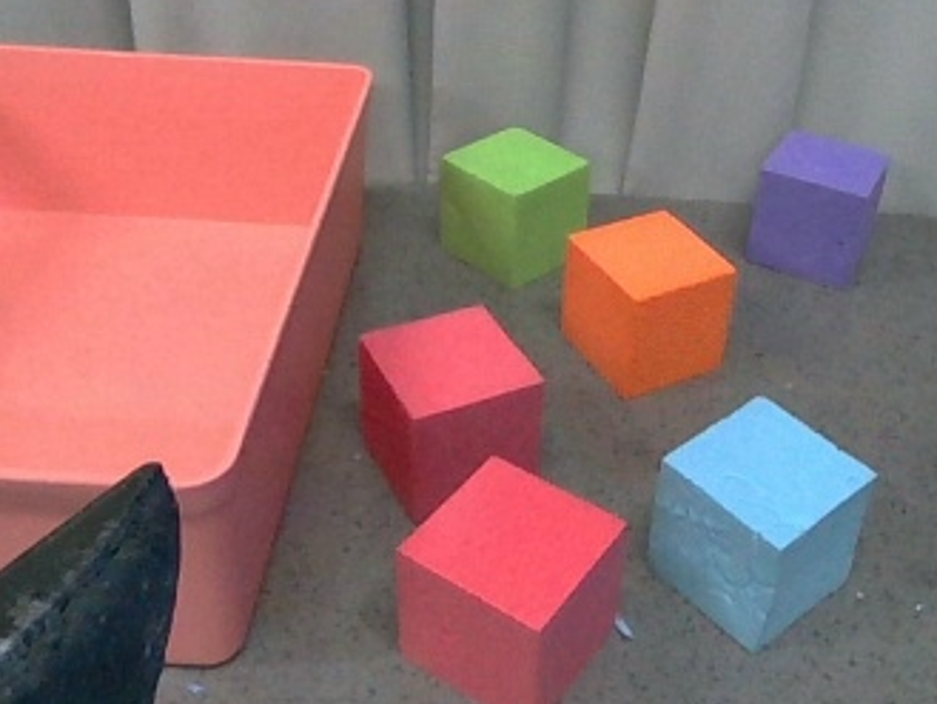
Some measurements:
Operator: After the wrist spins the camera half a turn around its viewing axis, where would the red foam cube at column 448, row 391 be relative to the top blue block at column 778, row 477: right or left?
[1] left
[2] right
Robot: 2
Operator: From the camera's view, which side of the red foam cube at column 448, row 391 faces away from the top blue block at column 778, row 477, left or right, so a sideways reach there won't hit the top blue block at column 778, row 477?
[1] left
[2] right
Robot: 1
